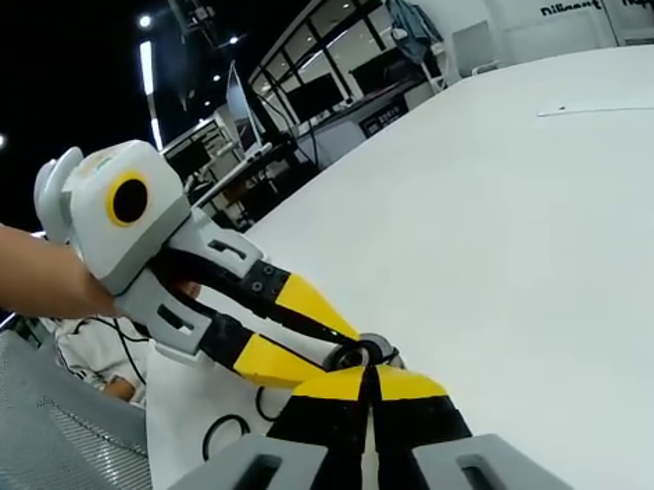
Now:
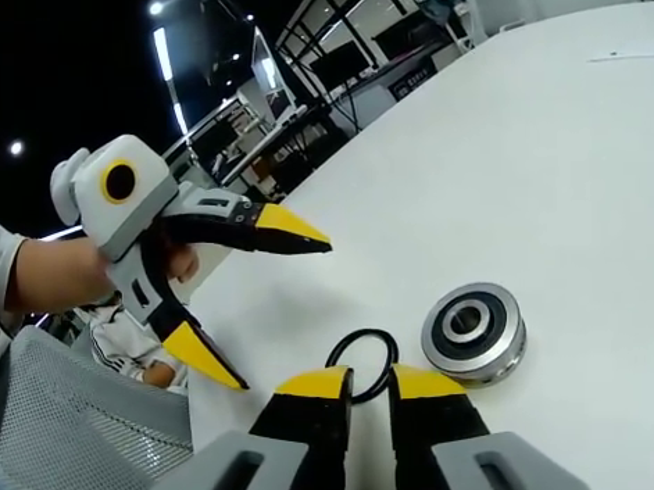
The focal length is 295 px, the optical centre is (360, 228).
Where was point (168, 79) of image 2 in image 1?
[149, 94]
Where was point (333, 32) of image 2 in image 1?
[313, 62]
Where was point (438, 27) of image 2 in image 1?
[413, 65]
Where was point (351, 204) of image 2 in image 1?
[297, 249]
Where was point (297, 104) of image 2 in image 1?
[263, 141]
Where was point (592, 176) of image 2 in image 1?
[503, 241]
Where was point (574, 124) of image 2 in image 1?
[503, 185]
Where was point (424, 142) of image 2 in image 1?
[369, 193]
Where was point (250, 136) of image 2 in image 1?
[223, 160]
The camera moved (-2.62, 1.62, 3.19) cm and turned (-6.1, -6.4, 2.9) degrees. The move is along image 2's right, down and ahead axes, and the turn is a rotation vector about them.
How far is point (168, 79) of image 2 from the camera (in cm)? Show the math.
Match in image 1: (149, 94)
Lens distortion: too large to triangulate
Estimated depth: about 267.9 cm
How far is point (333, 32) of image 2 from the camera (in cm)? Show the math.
Match in image 1: (313, 62)
Lens distortion: too large to triangulate
Estimated depth: about 349.1 cm
